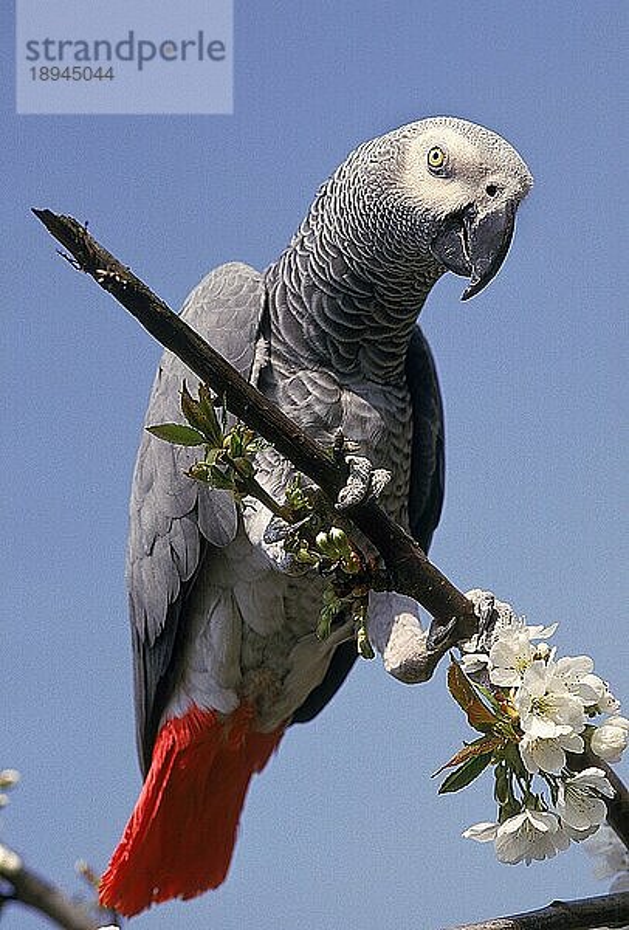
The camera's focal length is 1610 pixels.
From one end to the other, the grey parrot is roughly 31.5 cm.
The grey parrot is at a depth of 58.9 cm.
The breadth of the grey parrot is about 11.2 cm.
